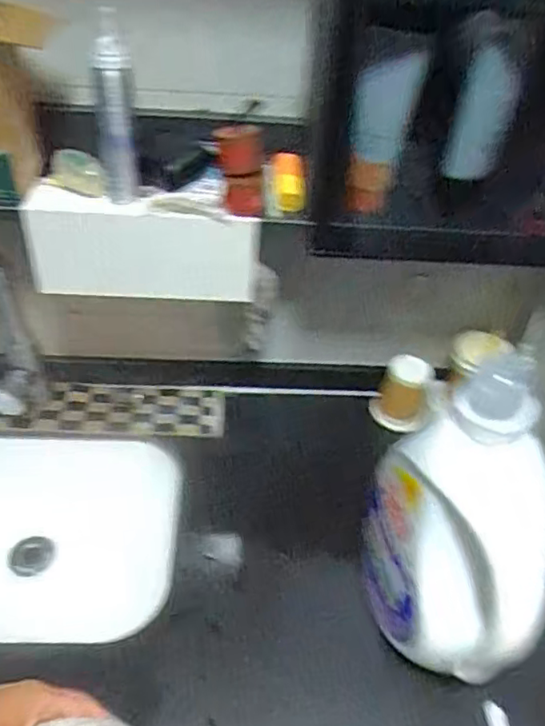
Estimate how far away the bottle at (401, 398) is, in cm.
85.2
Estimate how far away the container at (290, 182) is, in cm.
62.5
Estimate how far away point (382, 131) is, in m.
0.565
